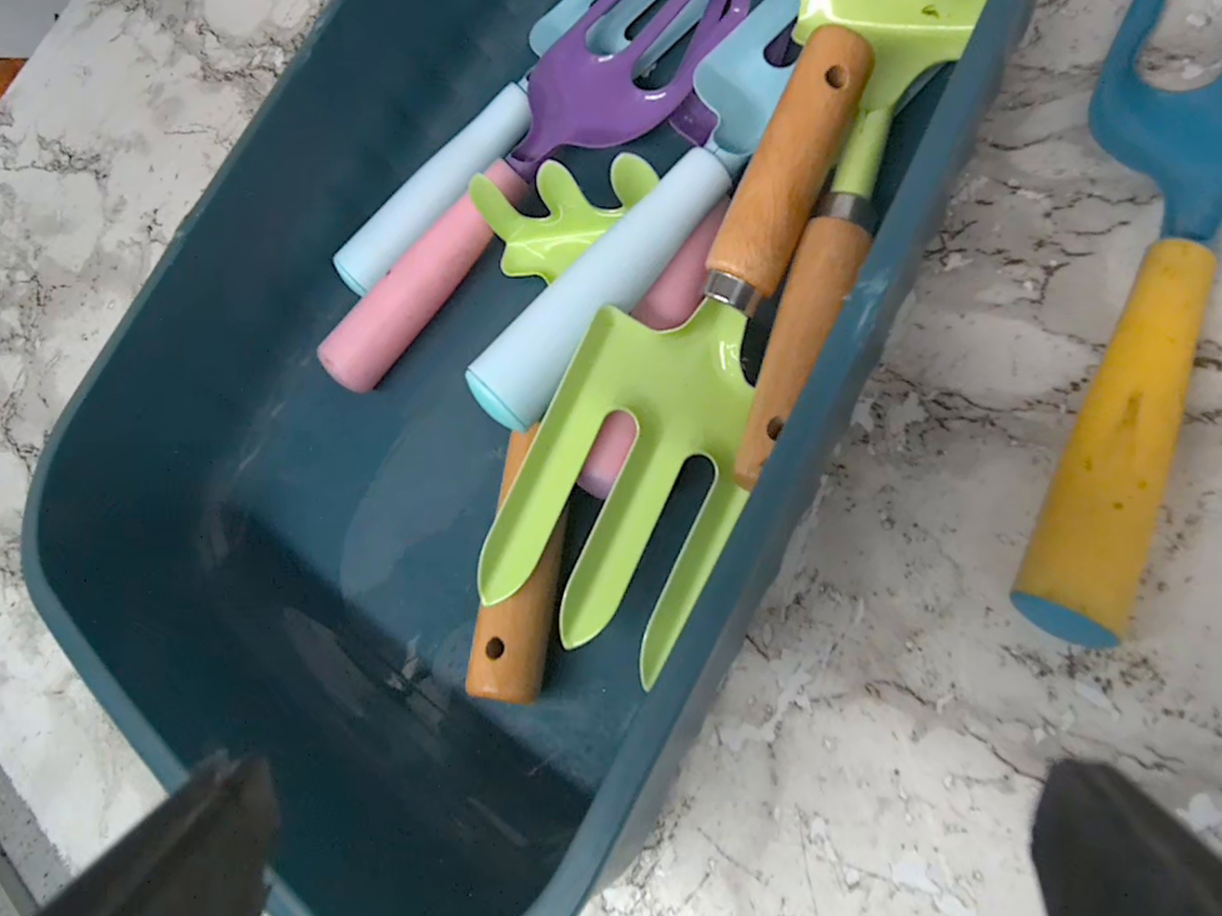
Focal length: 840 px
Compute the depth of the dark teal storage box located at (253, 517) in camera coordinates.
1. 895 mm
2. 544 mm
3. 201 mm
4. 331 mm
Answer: 4
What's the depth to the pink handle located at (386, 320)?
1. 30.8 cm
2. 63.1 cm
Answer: 1
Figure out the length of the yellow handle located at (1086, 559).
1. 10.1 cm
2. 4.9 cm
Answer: 1
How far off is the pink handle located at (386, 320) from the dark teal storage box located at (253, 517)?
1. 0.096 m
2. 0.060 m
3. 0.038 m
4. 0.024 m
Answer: 1
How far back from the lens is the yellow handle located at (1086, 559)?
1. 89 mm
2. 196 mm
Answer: 2
